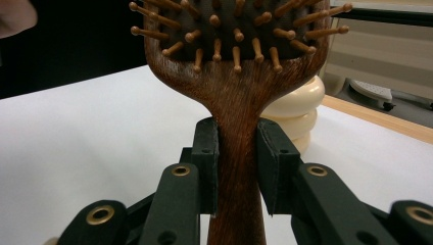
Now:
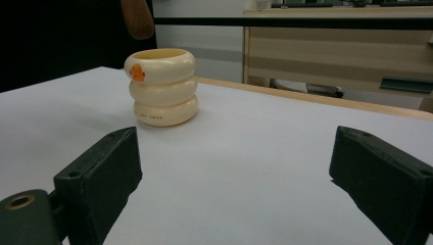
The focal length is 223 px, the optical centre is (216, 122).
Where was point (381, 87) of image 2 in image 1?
out of view
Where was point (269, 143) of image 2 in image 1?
hidden
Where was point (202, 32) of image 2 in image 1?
hidden
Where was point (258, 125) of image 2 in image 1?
[396, 184]
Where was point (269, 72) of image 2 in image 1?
[351, 72]
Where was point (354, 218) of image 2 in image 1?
out of view
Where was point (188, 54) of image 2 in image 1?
[321, 80]
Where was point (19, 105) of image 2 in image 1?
[113, 96]
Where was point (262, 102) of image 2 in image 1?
[390, 143]
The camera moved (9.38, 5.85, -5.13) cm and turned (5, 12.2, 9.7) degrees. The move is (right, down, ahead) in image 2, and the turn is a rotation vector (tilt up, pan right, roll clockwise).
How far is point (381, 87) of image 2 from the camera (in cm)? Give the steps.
Same point in image 1: out of view, so can't triangulate
Depth ≈ 122.1 cm
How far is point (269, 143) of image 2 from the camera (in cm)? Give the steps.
Same point in image 1: hidden, so can't triangulate
Depth ≈ 28.7 cm
